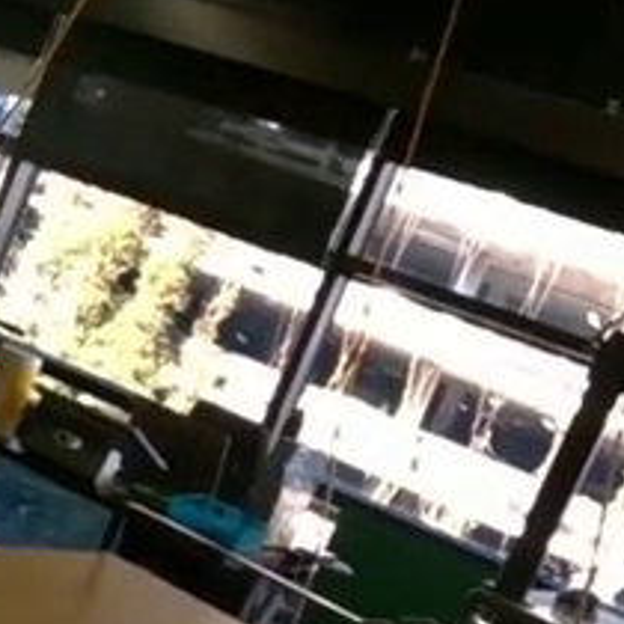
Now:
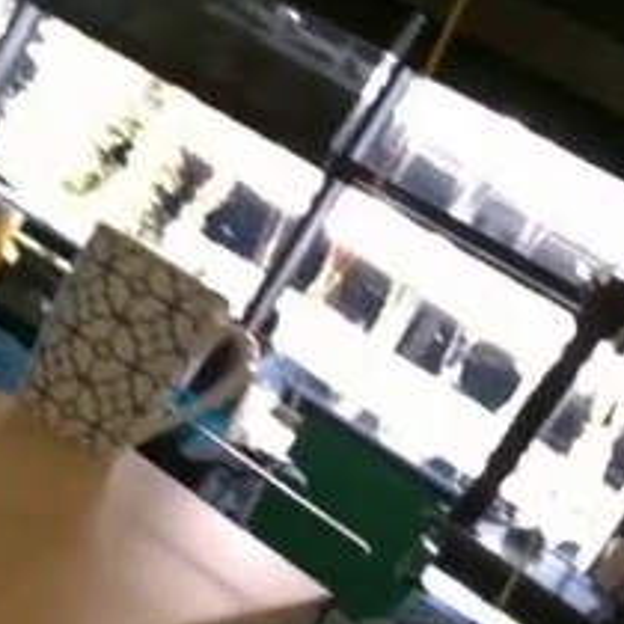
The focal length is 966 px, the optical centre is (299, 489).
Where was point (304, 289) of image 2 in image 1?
[323, 383]
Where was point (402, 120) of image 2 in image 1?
[392, 209]
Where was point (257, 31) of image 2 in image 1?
[241, 147]
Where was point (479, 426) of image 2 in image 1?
[517, 489]
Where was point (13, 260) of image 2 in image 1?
[37, 403]
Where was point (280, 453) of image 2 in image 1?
[321, 548]
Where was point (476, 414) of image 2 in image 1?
[513, 477]
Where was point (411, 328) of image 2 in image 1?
[434, 402]
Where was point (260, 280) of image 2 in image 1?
[277, 381]
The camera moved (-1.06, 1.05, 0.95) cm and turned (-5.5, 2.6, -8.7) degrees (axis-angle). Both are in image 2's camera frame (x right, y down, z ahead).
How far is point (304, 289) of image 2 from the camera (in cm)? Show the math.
Match in image 1: (323, 383)
Lens distortion: small
With the camera's turn undone = (323, 383) rotated by (5.5, -2.6, 8.7) degrees = (302, 290)
Shift in x = 302 - 304 = -2 px, too small to triangulate
Depth ≈ 336.2 cm
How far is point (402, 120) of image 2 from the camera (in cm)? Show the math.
Match in image 1: (392, 209)
Lens distortion: small
With the camera's turn undone = (392, 209) rotated by (5.5, -2.6, 8.7) degrees = (400, 122)
Shift in x = 400 - 402 = -2 px, too small to triangulate
Depth ≈ 321.3 cm
